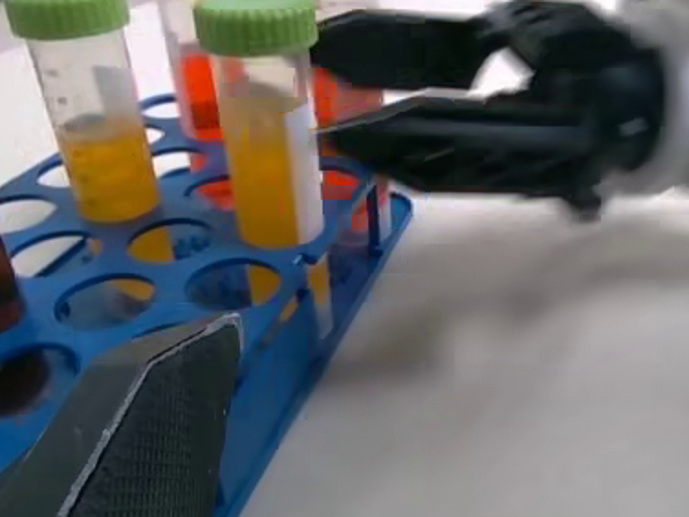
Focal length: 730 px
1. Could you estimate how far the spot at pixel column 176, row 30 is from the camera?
11.2 inches
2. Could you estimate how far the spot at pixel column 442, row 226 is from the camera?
12.9 inches
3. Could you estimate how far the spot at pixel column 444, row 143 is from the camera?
8.0 inches
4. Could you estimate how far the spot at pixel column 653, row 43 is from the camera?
8.9 inches
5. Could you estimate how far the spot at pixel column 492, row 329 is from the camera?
10.4 inches
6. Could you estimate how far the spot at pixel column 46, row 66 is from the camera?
8.8 inches
